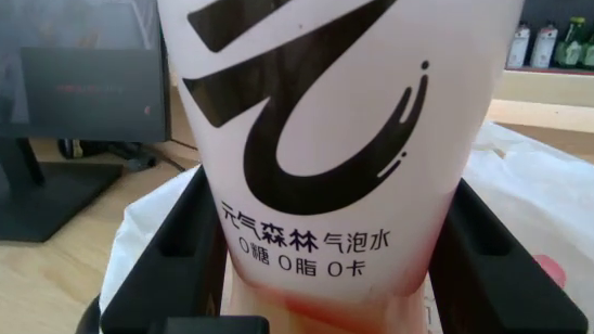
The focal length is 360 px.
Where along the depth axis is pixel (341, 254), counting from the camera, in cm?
7.4
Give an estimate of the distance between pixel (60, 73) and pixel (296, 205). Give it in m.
0.433
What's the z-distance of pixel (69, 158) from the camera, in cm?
57.4
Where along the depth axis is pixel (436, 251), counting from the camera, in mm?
96
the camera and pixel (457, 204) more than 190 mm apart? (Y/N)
N
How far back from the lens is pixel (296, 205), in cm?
6.8
